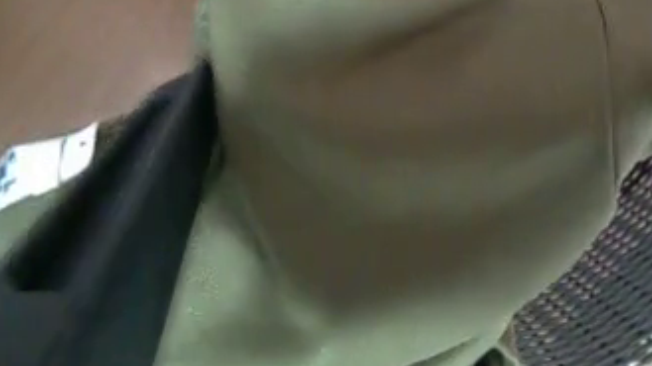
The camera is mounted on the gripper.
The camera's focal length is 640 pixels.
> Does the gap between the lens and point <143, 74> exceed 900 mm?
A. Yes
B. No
B. No
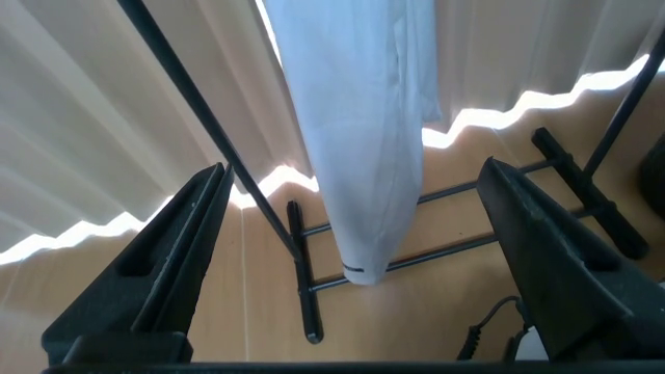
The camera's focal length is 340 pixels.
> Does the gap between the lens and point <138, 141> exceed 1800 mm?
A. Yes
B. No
B. No
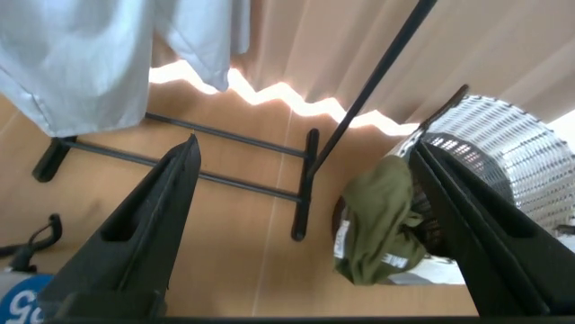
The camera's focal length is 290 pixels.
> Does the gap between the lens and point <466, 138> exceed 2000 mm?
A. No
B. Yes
A. No
